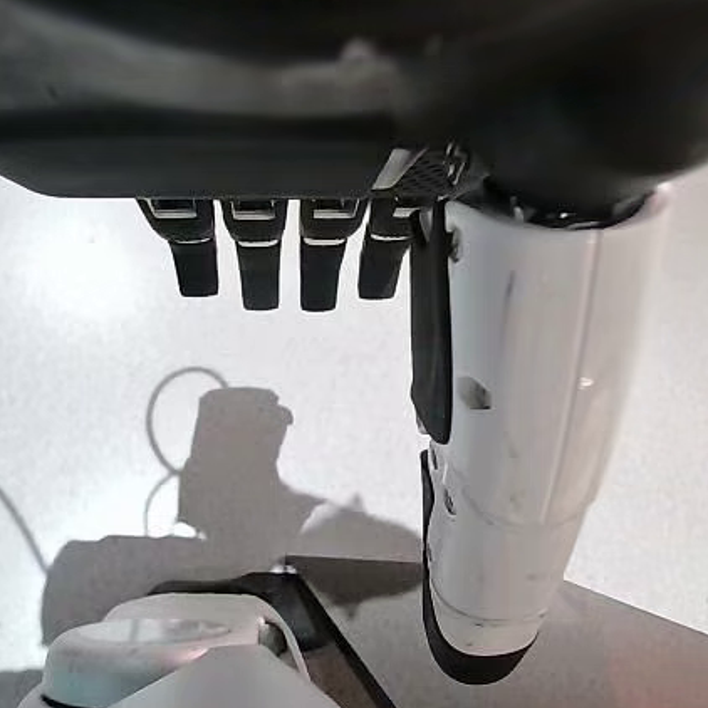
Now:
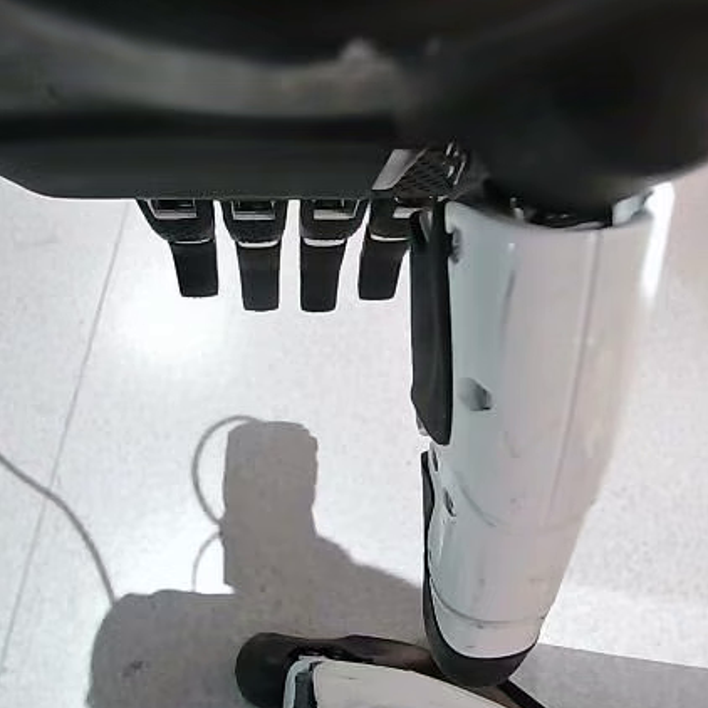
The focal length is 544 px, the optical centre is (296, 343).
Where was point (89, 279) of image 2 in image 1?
out of view
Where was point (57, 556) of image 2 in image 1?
out of view
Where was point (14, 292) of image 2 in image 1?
out of view
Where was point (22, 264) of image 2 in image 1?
out of view
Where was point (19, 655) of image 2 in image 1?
out of view
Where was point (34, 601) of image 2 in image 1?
out of view
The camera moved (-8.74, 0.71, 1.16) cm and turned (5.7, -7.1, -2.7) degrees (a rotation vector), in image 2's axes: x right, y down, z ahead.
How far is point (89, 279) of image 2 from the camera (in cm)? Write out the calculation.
Match in image 1: out of view, so can't triangulate
Estimated depth ≈ 64.1 cm
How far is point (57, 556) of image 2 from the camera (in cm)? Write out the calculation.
Match in image 1: out of view, so can't triangulate
Estimated depth ≈ 51.3 cm
